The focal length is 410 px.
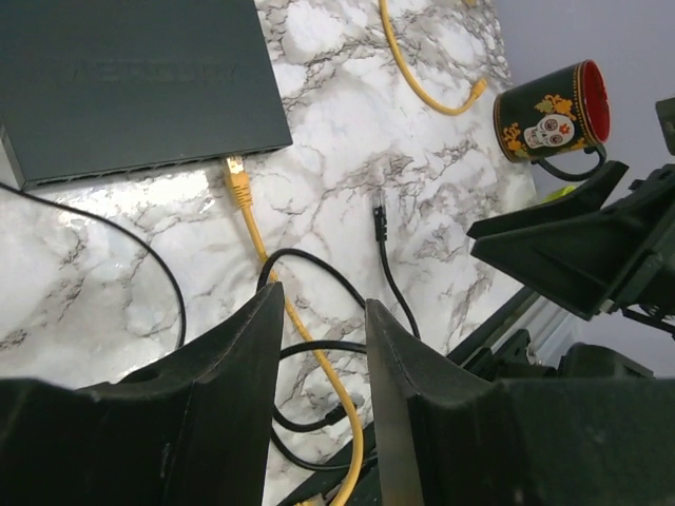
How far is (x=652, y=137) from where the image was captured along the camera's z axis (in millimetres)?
553

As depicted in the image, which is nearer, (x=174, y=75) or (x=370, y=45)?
(x=174, y=75)

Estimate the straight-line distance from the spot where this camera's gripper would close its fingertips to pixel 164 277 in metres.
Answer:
0.138

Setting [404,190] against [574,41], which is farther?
[574,41]

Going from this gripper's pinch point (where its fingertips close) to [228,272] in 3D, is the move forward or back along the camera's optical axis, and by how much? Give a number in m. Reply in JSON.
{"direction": "forward", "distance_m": 0.125}

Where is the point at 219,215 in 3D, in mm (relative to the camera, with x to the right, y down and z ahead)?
(-80, -28, 273)

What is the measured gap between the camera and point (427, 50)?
1.505ft

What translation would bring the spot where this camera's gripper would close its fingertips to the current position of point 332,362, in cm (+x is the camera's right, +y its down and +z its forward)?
(0.0, 6.4, 18.0)

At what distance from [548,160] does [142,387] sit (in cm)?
69.4

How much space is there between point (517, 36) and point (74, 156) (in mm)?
648

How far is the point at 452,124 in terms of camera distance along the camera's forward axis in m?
0.483

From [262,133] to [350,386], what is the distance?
0.686 ft

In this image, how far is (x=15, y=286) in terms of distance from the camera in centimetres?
19.7

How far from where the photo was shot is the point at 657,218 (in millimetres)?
229

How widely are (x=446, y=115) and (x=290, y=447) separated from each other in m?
0.383

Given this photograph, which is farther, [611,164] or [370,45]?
[370,45]

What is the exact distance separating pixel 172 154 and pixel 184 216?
0.043 m

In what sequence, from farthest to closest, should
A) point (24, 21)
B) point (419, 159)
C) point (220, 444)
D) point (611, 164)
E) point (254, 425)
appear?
1. point (419, 159)
2. point (611, 164)
3. point (24, 21)
4. point (254, 425)
5. point (220, 444)

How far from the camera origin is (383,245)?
374mm

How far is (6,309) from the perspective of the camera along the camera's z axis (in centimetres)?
19.5

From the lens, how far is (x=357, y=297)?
13.77 inches

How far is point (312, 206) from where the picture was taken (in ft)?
1.076

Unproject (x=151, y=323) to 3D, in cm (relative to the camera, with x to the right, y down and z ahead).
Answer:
(-11.0, 3.8, 23.8)

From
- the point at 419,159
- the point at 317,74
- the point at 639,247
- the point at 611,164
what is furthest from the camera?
the point at 419,159

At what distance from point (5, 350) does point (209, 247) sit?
0.379 ft

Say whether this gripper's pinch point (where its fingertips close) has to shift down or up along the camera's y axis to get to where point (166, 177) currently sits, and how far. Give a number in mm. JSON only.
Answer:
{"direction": "up", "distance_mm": 68}

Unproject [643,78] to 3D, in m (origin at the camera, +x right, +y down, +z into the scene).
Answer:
(0.402, -0.238, 0.541)
